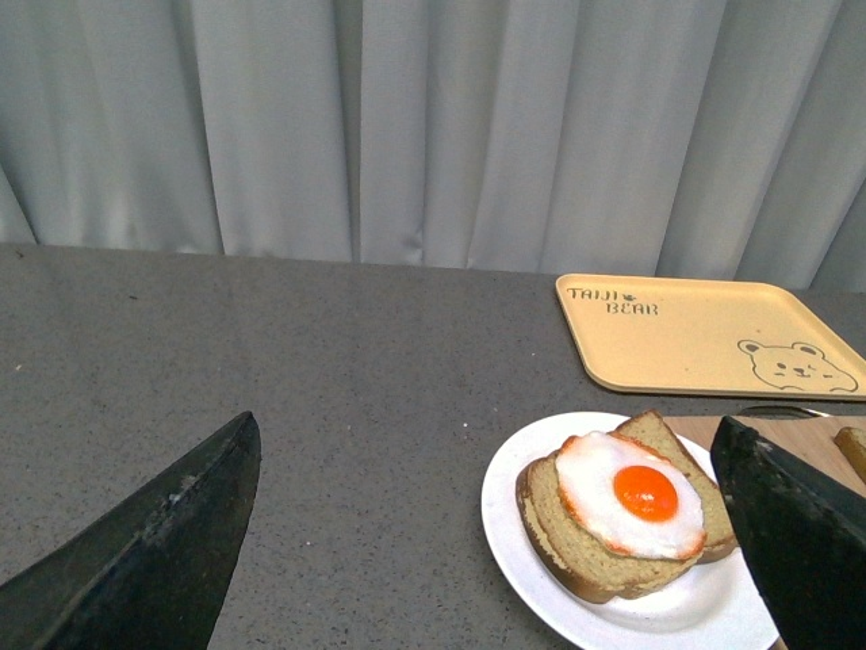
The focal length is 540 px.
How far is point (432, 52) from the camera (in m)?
0.59
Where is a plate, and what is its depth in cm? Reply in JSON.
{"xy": [698, 622], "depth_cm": 32.3}
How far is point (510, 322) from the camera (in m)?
0.64
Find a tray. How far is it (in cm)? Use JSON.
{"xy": [651, 335], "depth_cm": 62.4}
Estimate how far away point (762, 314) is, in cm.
68.1
